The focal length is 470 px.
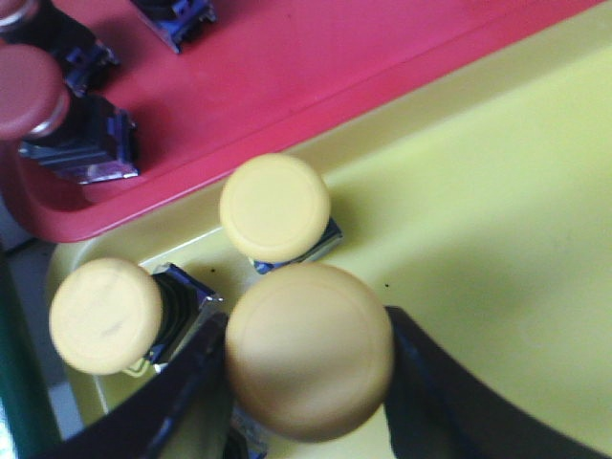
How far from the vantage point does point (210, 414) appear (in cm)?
8.9

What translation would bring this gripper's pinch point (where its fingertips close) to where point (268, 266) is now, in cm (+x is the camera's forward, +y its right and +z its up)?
(8.0, -1.8, 1.2)

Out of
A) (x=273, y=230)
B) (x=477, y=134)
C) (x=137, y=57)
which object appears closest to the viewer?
(x=273, y=230)

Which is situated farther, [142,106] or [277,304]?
[142,106]

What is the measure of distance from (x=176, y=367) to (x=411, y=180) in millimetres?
175

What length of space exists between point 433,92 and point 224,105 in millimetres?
108

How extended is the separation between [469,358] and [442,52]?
141 mm

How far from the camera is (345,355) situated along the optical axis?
9.7 cm

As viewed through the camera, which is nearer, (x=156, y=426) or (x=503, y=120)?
(x=156, y=426)

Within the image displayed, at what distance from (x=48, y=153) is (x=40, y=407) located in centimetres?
10.7

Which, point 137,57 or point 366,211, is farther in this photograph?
point 137,57

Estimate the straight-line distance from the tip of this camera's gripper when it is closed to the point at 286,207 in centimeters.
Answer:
5.8

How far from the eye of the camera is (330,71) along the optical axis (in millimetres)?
251

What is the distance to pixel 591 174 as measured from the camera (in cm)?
23.1

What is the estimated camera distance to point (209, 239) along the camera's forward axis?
0.783 ft

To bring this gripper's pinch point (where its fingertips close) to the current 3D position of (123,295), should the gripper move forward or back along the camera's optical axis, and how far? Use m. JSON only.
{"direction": "forward", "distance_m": 0.044}

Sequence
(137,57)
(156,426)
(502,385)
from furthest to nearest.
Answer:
(137,57) → (502,385) → (156,426)

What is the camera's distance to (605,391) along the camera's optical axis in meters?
0.210

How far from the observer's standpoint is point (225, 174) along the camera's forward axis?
213 millimetres

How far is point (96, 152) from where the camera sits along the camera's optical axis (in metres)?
0.215

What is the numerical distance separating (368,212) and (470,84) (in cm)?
7.7

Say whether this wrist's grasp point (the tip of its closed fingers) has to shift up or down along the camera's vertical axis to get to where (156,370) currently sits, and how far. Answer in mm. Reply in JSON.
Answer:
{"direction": "down", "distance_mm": 37}

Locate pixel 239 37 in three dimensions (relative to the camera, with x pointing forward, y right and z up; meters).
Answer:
(0.260, -0.035, 0.099)

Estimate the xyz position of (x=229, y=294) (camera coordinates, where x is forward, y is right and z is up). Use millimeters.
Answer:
(232, -37, -37)

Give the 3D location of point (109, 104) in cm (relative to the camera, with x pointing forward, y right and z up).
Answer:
(22.5, -9.2, 5.4)

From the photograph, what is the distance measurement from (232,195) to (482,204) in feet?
0.431

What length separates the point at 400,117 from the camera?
225 millimetres
